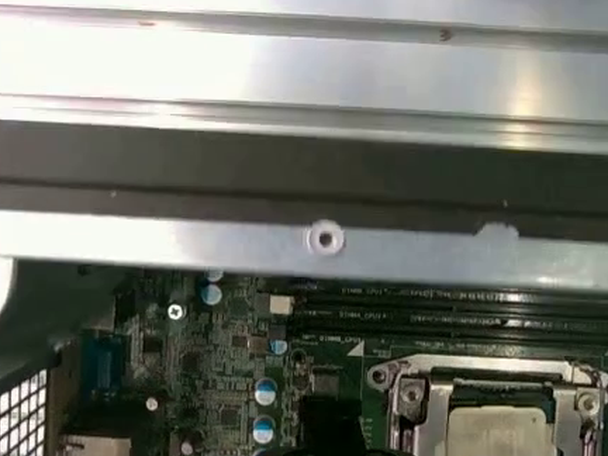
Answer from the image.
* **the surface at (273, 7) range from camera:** 9.7 in.
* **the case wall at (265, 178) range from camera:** 2.9 in.
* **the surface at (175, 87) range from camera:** 9.6 in.
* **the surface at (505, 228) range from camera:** 2.9 in.
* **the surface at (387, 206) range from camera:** 2.9 in.
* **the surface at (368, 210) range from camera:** 2.9 in.
